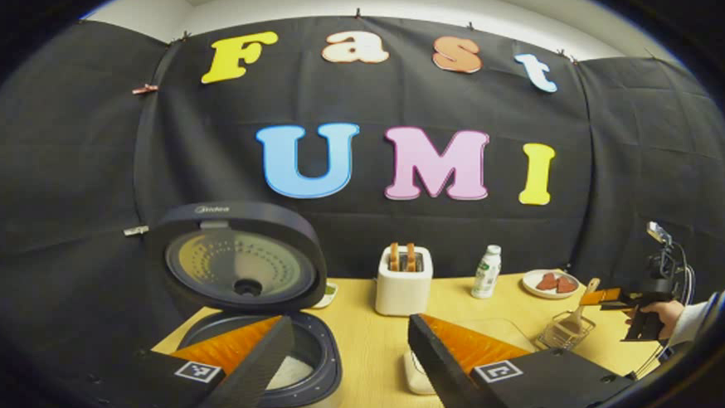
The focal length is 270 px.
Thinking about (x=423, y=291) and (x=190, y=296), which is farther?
(x=423, y=291)

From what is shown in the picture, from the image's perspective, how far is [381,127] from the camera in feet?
2.685

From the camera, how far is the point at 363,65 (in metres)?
0.771

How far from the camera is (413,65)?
0.771 meters

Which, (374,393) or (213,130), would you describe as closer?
(374,393)

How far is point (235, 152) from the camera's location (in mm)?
824

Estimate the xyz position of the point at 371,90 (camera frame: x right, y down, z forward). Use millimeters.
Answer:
(32, -421, 793)

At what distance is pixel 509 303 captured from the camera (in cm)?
62.9

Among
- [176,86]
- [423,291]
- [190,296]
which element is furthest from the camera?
[176,86]

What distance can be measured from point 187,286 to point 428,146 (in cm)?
78.5

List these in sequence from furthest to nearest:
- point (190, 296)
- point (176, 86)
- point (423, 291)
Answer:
point (176, 86), point (423, 291), point (190, 296)

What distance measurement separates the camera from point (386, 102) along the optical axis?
80.1 centimetres

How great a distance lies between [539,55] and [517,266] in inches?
38.16

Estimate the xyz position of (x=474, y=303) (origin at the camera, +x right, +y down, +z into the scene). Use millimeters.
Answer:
(326, 319, 659)

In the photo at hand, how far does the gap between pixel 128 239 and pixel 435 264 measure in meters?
1.203

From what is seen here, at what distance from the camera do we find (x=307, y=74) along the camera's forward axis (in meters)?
0.778

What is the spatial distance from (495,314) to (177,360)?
722 millimetres

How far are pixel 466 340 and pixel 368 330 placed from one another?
1.741 feet

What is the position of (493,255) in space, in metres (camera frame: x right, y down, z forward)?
(0.368, 0.157, 0.665)

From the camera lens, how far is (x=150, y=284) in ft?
2.677

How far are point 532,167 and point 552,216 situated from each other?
0.237 metres

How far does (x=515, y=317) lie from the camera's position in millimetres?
555

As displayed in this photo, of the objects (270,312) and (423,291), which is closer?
(270,312)
